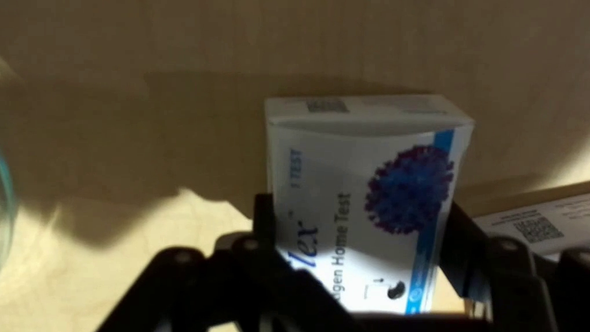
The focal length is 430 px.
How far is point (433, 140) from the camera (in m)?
0.13
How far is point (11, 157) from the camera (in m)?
0.17
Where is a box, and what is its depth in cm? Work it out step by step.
Location: (368, 151)
Endpoints: (275, 207), (450, 203)
Span in the image = sqrt((450 - 275)^2 + (207 - 203)^2) = 175 px
Physical span ≈ 5.6 cm
Depth = focal length * physical span / span in the image = 430 * 5.6 / 175 = 13.8 cm
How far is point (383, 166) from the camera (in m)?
0.13
